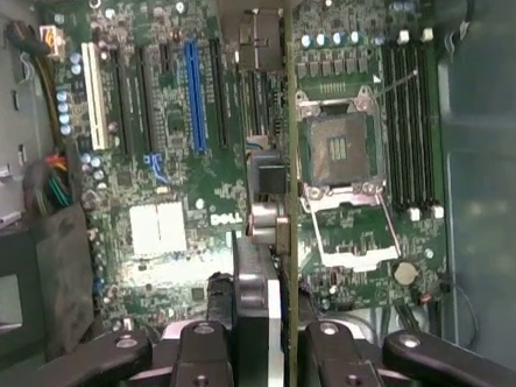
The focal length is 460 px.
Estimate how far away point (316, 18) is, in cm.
38.3
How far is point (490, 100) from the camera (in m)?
0.32
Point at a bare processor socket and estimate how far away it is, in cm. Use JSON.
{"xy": [344, 148], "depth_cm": 39.0}
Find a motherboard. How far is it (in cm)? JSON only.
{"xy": [155, 230], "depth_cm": 38.6}
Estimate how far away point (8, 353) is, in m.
0.26
